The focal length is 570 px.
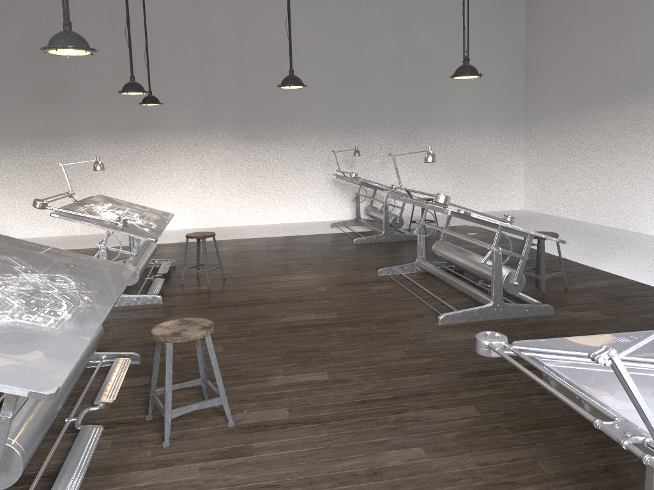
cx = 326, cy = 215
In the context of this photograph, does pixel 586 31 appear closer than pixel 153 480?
No

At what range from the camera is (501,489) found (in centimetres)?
231

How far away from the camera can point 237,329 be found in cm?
445

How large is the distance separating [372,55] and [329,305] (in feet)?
21.8

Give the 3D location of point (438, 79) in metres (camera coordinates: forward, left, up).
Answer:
(10.76, -2.12, 2.59)

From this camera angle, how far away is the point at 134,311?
5.04 meters

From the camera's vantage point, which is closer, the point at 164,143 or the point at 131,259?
the point at 131,259

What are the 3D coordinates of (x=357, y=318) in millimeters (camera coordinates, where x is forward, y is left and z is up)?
(4632, -254, -846)

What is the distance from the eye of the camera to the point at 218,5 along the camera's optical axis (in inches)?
388

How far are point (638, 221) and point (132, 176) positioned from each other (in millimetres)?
8169

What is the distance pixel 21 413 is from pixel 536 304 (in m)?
3.72

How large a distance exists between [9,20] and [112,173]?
2.94m

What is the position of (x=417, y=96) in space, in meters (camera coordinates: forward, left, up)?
(10.72, -1.71, 2.25)

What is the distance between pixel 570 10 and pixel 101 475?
32.4 feet

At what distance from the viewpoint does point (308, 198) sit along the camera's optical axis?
34.6 feet

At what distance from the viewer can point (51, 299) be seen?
278cm

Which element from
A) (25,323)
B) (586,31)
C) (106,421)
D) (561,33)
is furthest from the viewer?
(561,33)

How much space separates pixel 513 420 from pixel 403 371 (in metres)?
0.81

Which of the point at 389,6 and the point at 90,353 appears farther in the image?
the point at 389,6

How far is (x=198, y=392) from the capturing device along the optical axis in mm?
3323

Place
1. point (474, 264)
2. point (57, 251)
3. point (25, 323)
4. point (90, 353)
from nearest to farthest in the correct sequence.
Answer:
point (25, 323)
point (90, 353)
point (57, 251)
point (474, 264)

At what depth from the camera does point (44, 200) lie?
512 centimetres

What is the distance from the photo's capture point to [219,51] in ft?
32.6
